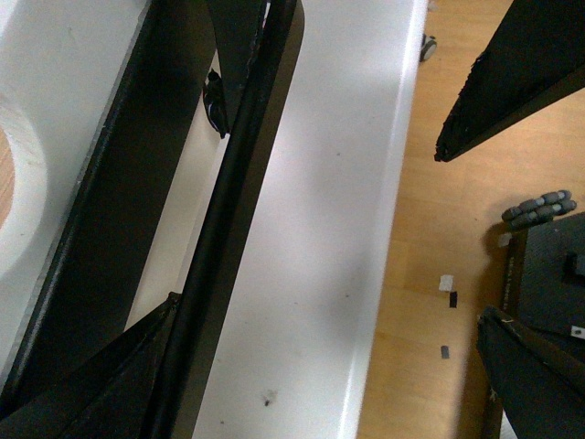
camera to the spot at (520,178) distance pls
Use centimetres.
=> 88.6 cm
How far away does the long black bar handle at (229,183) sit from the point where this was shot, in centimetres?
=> 8.7 cm
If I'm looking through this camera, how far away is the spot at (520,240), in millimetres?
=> 790 mm
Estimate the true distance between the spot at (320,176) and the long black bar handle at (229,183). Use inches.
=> 6.8 in
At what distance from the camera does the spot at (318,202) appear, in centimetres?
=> 25.0 cm
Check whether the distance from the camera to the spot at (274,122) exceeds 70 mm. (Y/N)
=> Y
